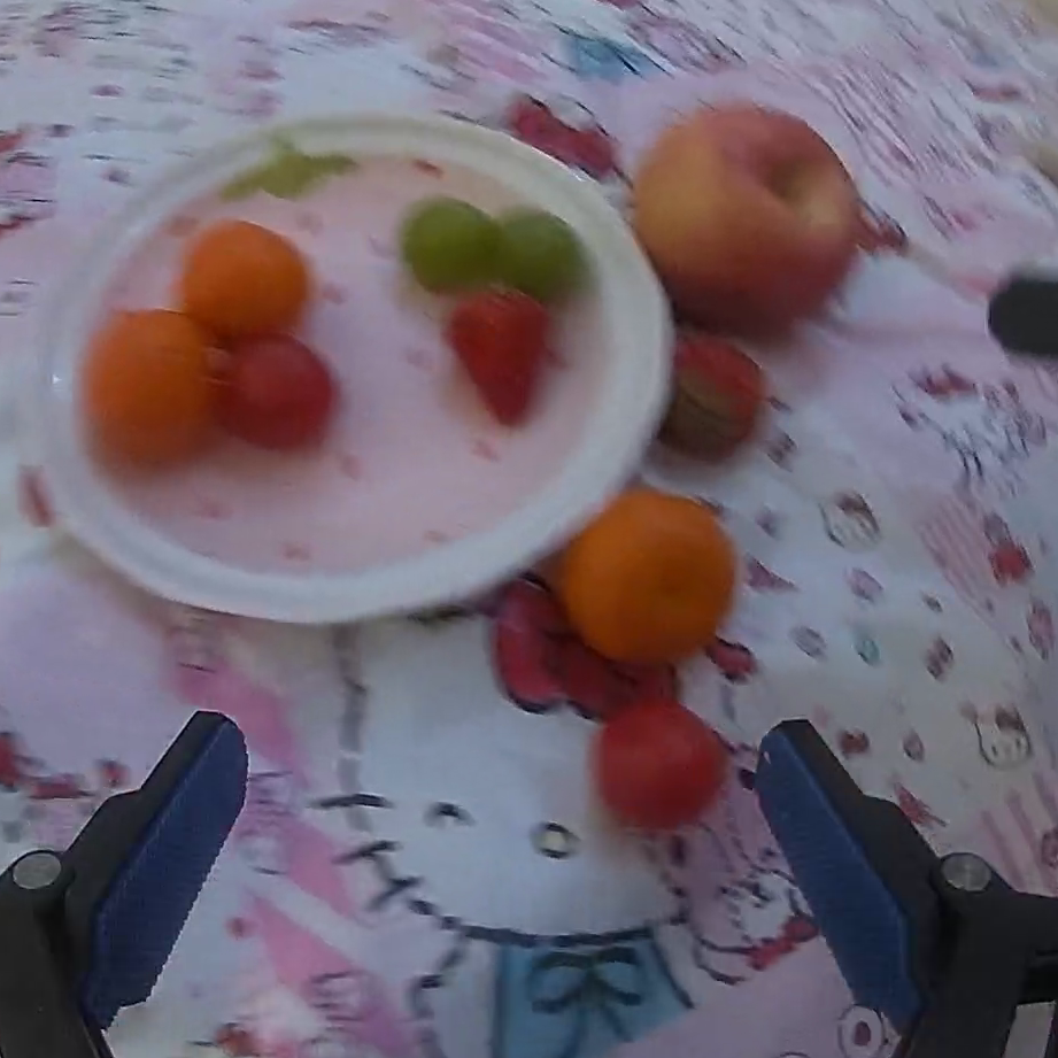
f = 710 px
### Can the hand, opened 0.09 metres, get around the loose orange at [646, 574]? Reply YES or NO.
YES

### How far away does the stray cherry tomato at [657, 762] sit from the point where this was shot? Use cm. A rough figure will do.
14 centimetres

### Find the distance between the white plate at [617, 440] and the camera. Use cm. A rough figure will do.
19 centimetres

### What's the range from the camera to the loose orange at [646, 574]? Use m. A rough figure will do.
0.16 metres

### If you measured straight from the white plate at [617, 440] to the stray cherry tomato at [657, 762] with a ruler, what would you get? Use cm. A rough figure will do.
9 centimetres

